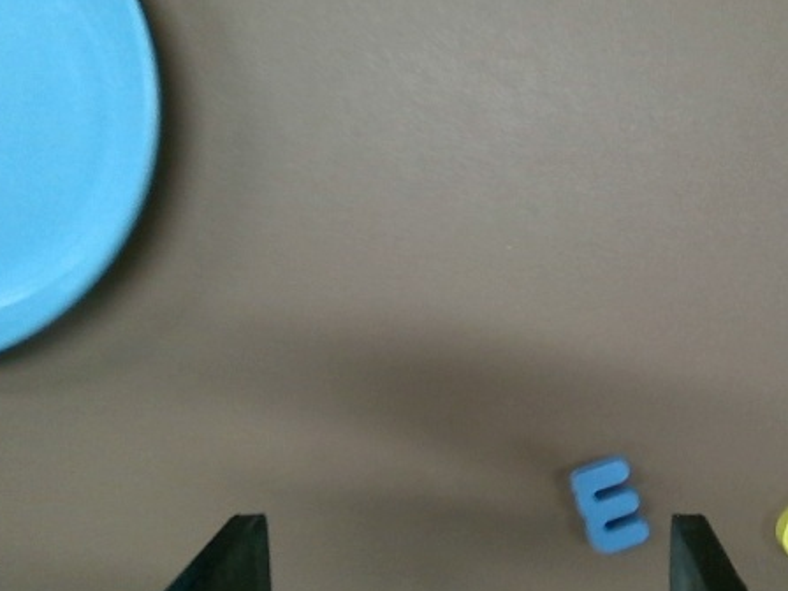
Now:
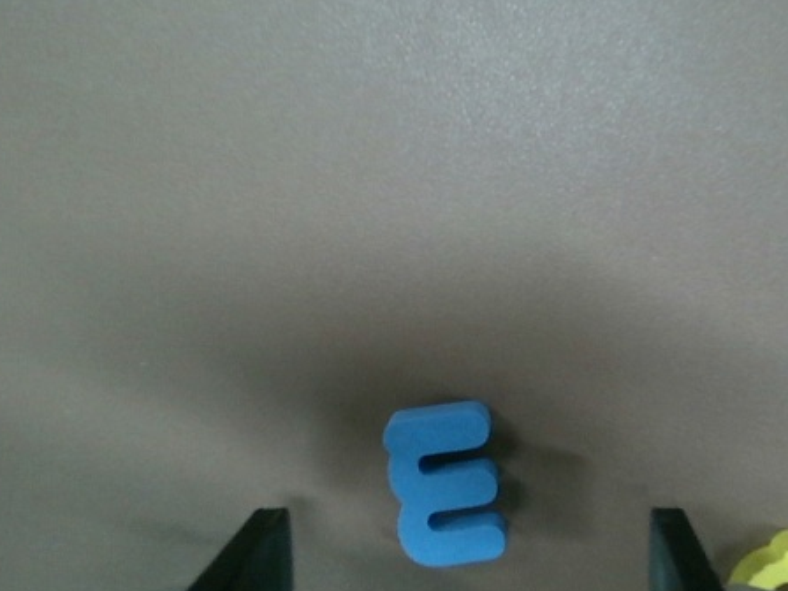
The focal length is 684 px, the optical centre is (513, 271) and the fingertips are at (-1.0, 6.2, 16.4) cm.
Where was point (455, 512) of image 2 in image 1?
[618, 519]
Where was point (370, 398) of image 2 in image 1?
[561, 460]
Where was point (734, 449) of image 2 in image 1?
[763, 453]
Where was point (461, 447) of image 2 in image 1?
[615, 483]
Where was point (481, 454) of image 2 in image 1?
[626, 485]
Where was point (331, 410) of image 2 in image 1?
[540, 475]
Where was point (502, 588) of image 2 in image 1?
[651, 558]
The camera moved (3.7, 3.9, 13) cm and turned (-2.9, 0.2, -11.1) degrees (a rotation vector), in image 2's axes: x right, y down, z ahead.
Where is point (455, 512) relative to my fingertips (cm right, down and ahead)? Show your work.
Same point in image 1: (618, 519)
Lens distortion: small
Corrected for the turn = (618, 519) rotated by (2.9, -0.2, 11.1) degrees = (568, 496)
Parallax in x = 568 - 455 = 113 px
Pixels from centre = 568 - 513 = 55 px
Depth = (focal length × move right - pixels from centre × move ahead) / parallax = (684 × 3.7 - 55 × 13) / 113 = (2530.8 - 715) / 113 = 1815.8 / 113 = 16.1 cm
Right of the camera = (x - centre x) × depth / focal length = (455 - 513) × 16.1 / 684 = -1.4 cm
Down from the camera = (y - centre y) × depth / focal length = (512 - 271) × 16.1 / 684 = 5.7 cm
From the fingertips = (right, down, depth) - fingertips = (-1.4, 5.7, 16.1) - (-1.0, 6.2, 16.4) = (-0.4, -0.5, -0.3) cm
If I closed now, would that point be between the fingertips? yes
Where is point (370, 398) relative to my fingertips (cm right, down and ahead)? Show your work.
Same point in image 1: (561, 460)
Lens distortion: small
Corrected for the turn = (561, 460) rotated by (2.9, -0.2, 11.1) degrees = (525, 429)
Parallax in x = 525 - 370 = 155 px
Pixels from centre = 525 - 513 = 12 px
Depth = (focal length × move right - pixels from centre × move ahead) / parallax = (684 × 3.7 - 12 × 13) / 155 = (2530.8 - 156) / 155 = 2374.8 / 155 = 15.3 cm
Right of the camera = (x - centre x) × depth / focal length = (370 - 513) × 15.3 / 684 = -3.2 cm
Down from the camera = (y - centre y) × depth / focal length = (398 - 271) × 15.3 / 684 = 2.8 cm
From the fingertips = (right, down, depth) - fingertips = (-3.2, 2.8, 15.3) - (-1.0, 6.2, 16.4) = (-2.2, -3.4, -1.1) cm
If I closed now, would that point be between the fingertips? no
